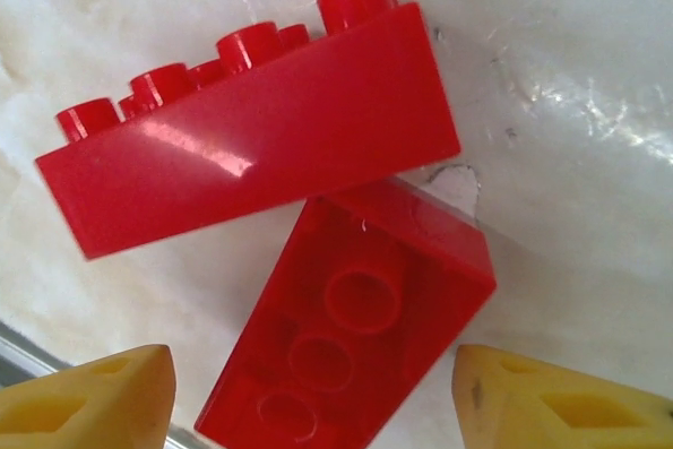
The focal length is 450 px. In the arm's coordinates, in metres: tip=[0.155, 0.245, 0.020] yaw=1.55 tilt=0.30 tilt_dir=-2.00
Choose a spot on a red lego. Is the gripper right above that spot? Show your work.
Red lego: at (382, 276)
Spot straight below the gripper: (314, 367)
Gap right in the picture ≈ 0.014 m
Gap up in the picture ≈ 0.028 m
Picture right, in the arm's axes = (cos(yaw), sin(yaw)) = (cos(1.55), sin(1.55)) = (0.021, 1.000)
Picture up, in the arm's axes = (-sin(yaw), cos(yaw)) = (-1.000, 0.021)
Move = gap right * picture right + gap up * picture up = 0.014 * (0.021, 1.000) + 0.028 * (-1.000, 0.021) = (-0.028, 0.015) m
New position = tip + move = (0.155, 0.245) + (-0.028, 0.015) = (0.127, 0.260) m
Distance to move = sqrt((-0.028)^2 + 0.015^2) = 0.032 m
Lined up (within 0.02 m)? 0.032 >= 0.02, so no
